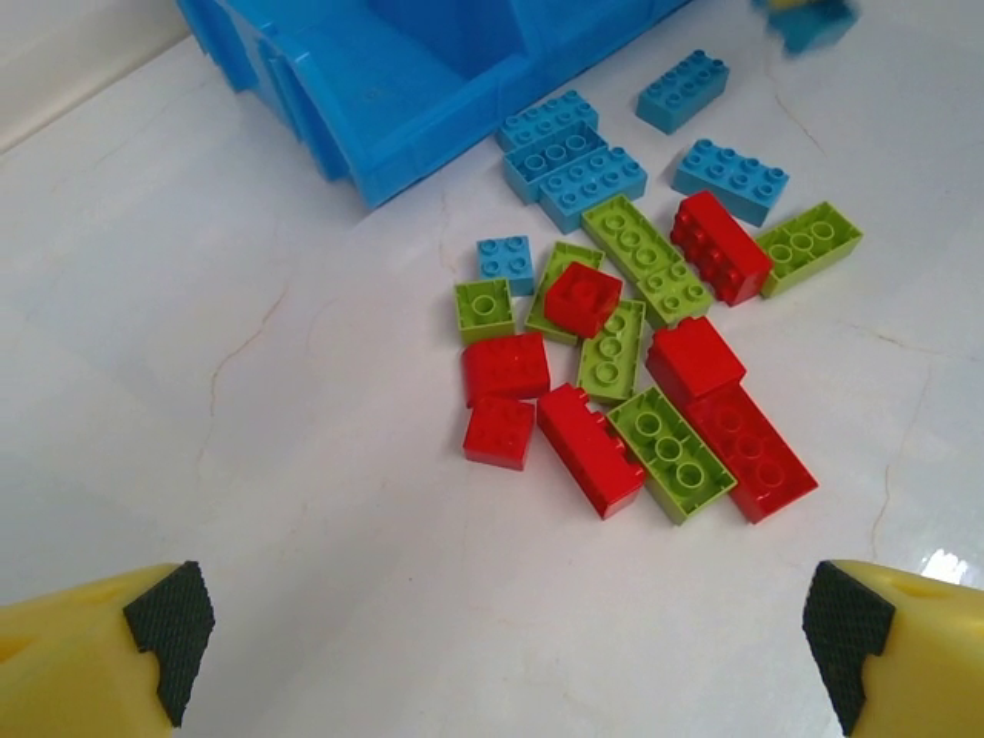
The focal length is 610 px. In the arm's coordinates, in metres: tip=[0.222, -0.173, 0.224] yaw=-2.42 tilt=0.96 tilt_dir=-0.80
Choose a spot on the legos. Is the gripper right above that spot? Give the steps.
Legos: at (631, 354)
Where the gripper would land: (533, 668)
Offset right in the picture: about 0.060 m
Offset up in the picture: about 0.158 m
Picture right, in the arm's axes = (cos(yaw), sin(yaw)) = (cos(-2.42), sin(-2.42)) = (-0.751, -0.661)
Picture up, in the arm's axes = (-sin(yaw), cos(yaw)) = (0.661, -0.751)
Move = offset right * picture right + offset up * picture up = 0.060 * (-0.751, -0.661) + 0.158 * (0.661, -0.751) = (0.059, -0.158) m
Target = tip + move = (0.222, -0.173) + (0.059, -0.158) = (0.281, -0.331) m
Length of the move = sqrt(0.059^2 + (-0.158)^2) = 0.169 m
Lined up (within 0.02 m)? 0.169 >= 0.02, so no
